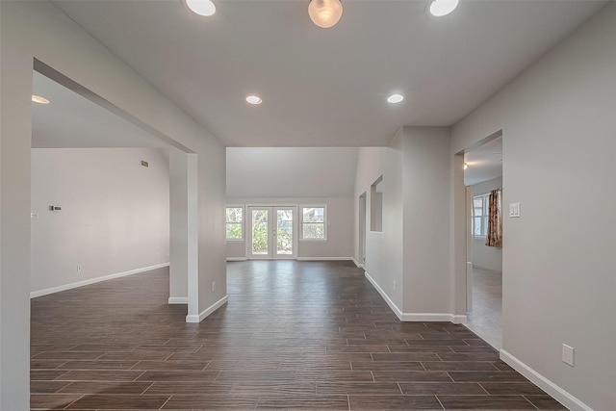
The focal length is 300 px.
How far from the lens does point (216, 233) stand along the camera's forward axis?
428 cm

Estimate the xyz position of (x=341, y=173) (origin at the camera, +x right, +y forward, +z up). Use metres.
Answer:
(0.99, 8.84, 0.95)

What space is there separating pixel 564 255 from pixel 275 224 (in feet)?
27.5

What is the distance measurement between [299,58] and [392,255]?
3.08m

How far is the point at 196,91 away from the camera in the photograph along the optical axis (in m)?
2.71

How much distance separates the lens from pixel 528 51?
2.07 metres

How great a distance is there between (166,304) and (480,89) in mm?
4907

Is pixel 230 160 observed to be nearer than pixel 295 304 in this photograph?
No

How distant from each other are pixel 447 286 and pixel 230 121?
3.34 metres

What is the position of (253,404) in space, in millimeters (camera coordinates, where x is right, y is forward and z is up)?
(-373, 2029, -1365)

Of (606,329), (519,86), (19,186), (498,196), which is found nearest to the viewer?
(19,186)

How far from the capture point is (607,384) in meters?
1.69

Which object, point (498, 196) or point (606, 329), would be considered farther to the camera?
point (498, 196)

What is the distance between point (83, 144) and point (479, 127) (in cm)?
542

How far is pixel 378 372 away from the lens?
2441 millimetres

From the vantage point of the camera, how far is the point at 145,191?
790cm

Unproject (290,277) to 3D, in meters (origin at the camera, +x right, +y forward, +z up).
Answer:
(-0.40, 6.68, -1.63)

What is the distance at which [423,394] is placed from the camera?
2145 millimetres

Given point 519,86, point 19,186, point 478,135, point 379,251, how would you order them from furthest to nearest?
point 379,251 → point 478,135 → point 519,86 → point 19,186

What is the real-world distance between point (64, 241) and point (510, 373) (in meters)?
7.04

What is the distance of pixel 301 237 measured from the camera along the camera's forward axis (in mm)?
9836

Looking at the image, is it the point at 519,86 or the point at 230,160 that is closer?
the point at 519,86

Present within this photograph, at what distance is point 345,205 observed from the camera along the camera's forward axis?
979 cm
